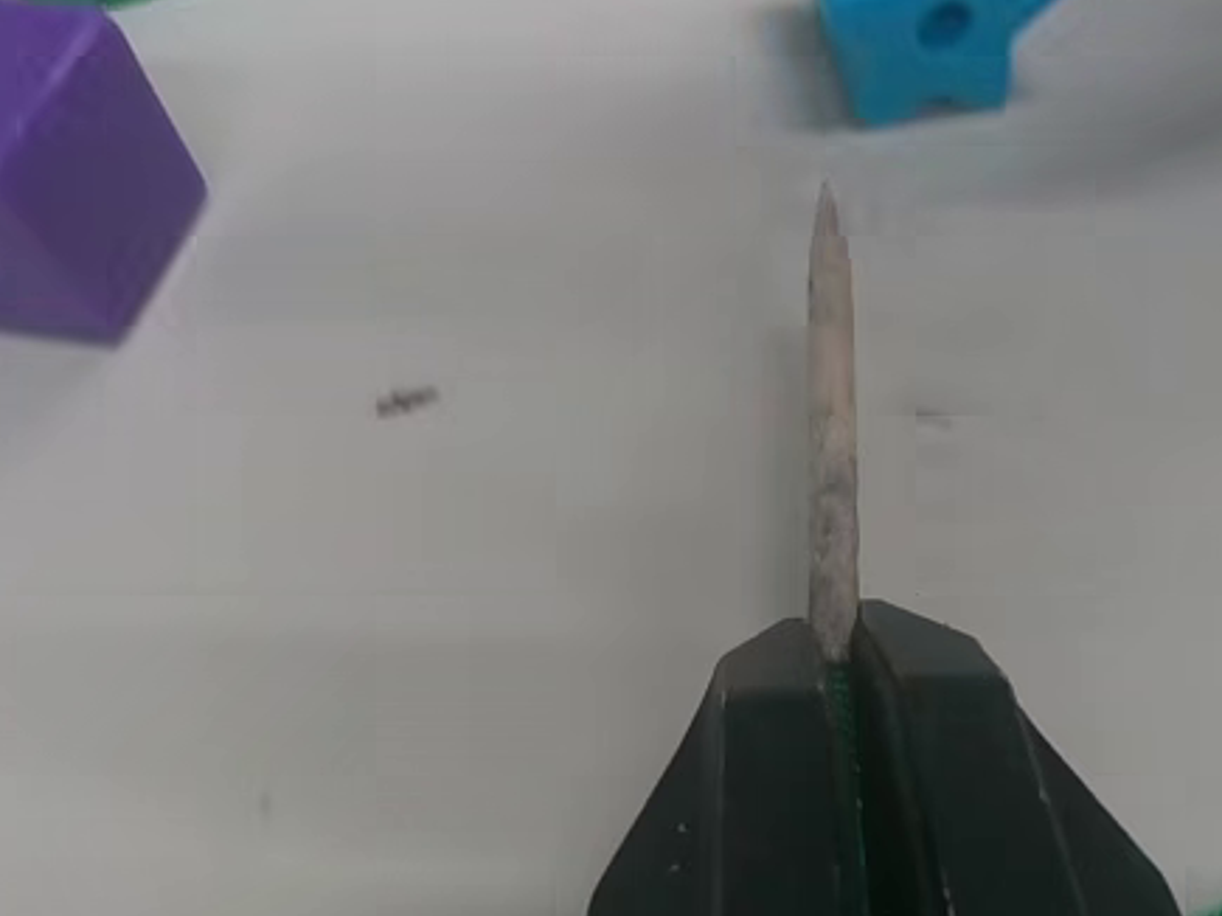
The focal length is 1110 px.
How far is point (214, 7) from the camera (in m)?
0.169
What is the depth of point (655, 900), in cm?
6.5
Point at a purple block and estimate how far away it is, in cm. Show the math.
Position in the image: (21, 186)
Endpoints: (1, 327), (33, 5)
Span in the image = sqrt((33 - 1)**2 + (327 - 5)**2) = 324 px
Physical span ~ 3.7 cm
Distance = focal length * physical span / span in the image = 1110 * 3.7 / 324 = 12.7 cm
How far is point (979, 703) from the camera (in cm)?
7.5
